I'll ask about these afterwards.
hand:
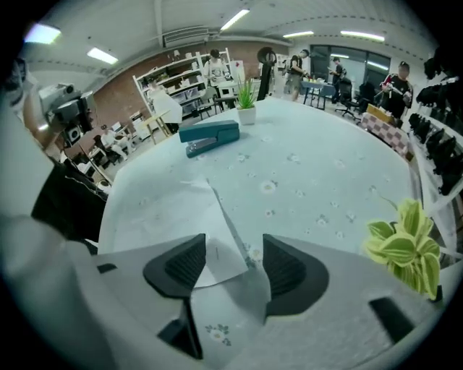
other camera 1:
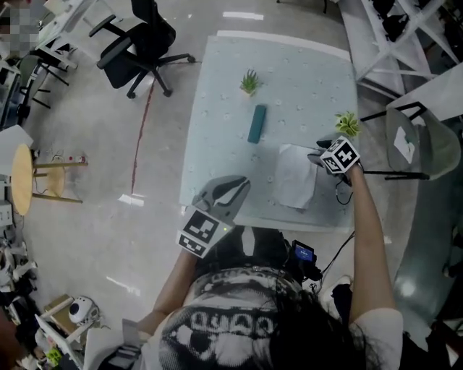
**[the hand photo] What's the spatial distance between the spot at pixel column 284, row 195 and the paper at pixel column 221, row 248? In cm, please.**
10.3

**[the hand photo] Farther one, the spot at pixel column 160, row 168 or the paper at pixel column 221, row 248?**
spot at pixel column 160, row 168

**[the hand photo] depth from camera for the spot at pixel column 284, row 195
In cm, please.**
13.7

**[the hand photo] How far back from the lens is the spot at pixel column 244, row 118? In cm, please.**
27.2

